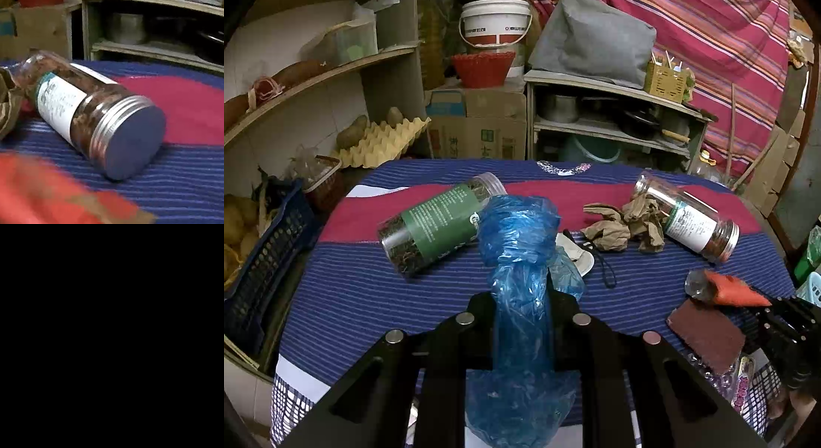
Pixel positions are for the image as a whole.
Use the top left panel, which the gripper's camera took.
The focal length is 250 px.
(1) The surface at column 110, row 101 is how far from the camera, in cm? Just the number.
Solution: 15.6
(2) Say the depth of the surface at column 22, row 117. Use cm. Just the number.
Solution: 23.7
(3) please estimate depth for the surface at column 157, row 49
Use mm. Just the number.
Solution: 888
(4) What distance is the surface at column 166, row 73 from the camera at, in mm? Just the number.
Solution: 287
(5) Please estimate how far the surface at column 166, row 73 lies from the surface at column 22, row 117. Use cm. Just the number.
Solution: 16.5
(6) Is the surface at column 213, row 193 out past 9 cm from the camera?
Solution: yes
